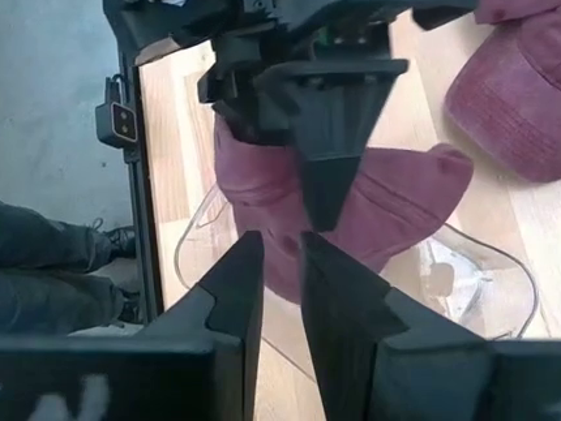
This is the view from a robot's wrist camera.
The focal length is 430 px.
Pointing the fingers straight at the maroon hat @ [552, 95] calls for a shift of 24.7 cm to the right and 0.3 cm up.
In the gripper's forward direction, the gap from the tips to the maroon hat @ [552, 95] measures 25.9 cm.
